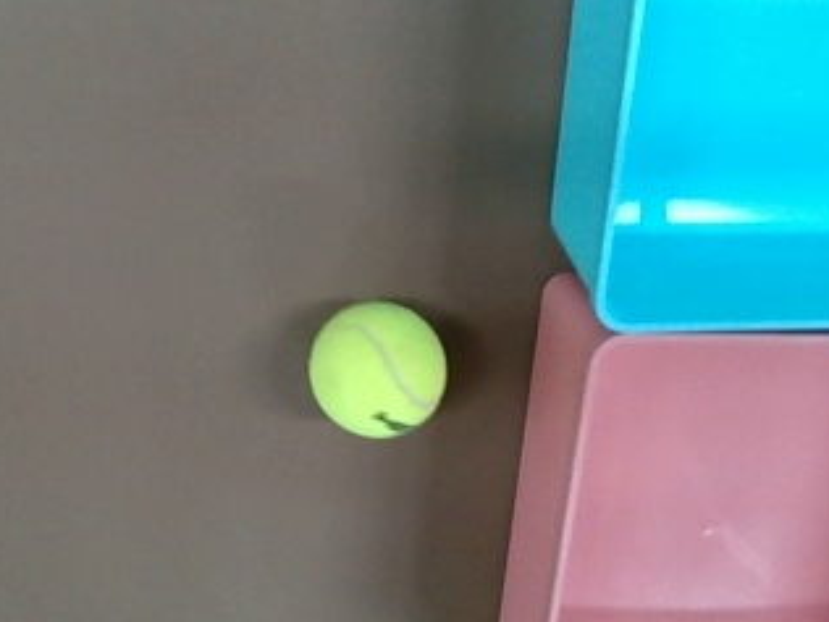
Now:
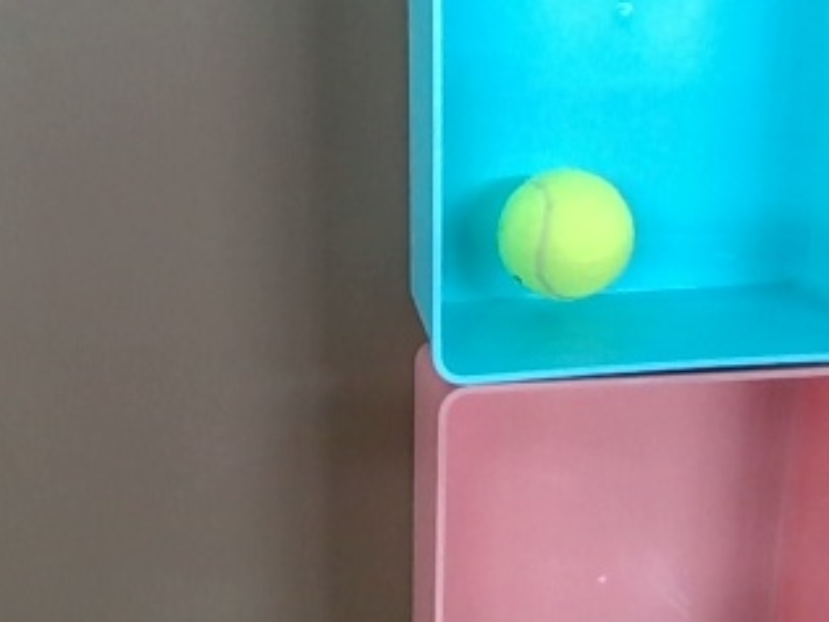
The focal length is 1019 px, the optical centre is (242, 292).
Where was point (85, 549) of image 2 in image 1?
[172, 469]
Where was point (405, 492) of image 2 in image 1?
[516, 429]
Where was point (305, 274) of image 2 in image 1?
[435, 191]
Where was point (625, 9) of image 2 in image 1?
out of view
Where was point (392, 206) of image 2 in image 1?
[539, 122]
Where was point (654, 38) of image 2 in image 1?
out of view
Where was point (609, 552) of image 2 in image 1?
[723, 503]
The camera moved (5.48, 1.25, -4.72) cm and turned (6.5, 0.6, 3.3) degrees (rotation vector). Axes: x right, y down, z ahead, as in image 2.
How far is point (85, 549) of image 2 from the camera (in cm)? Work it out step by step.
Match in image 1: (172, 469)
Lens distortion: small
Without the rotation = (172, 469) rotated by (-6.5, -0.6, -3.3) degrees = (173, 595)
Disparity in x = 173 - 85 = 88 px
Pixels from centre = 173 - 242 = -69 px
Depth = (focal length * move right - pixels from centre * move ahead) / disparity = (1019 * 5.48 - (-69) * (-4.72)) / 88 = (5584.12 - 325.68) / 88 = 5258.44 / 88 = 59.8 cm
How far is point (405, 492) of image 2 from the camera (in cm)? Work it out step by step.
Match in image 1: (516, 429)
Lens distortion: small
Without the rotation = (516, 429) rotated by (-6.5, -0.6, -3.3) degrees = (521, 532)
Disparity in x = 521 - 405 = 116 px
Pixels from centre = 521 - 242 = 279 px
Depth = (focal length * move right - pixels from centre * move ahead) / disparity = (1019 * 5.48 - 279 * (-4.72)) / 116 = (5584.12 - (-1316.88)) / 116 = 6901 / 116 = 59.5 cm
